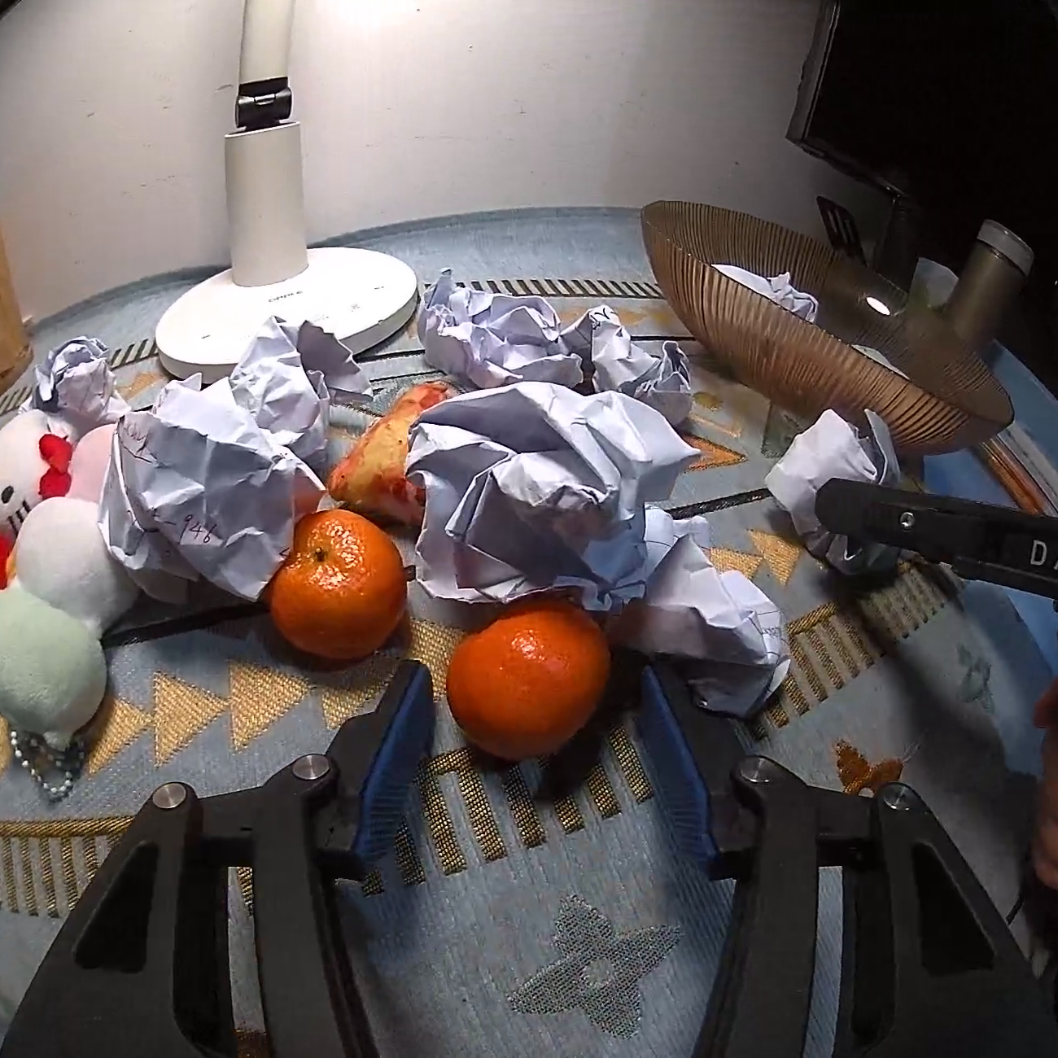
Cutting a taut straight cable from the camera to each object, which object, the orange near column 526, row 681 or the lamp near column 349, row 291, gets the shorter cable?
A. the lamp B. the orange
=> B
A shout from the camera bounces off each object. Which of the lamp near column 349, row 291 or the orange near column 526, row 681 sends its echo back slower?
A. the orange B. the lamp
=> B
Which side edge of the image, right or left, would the lamp near column 349, row 291 reach if pushed sideways along the longest route out?
A. left B. right
=> B
In standard image pixel coordinates, would the check x(the lamp near column 349, row 291) > x(the orange near column 526, row 681) pass?
A. yes B. no
=> B
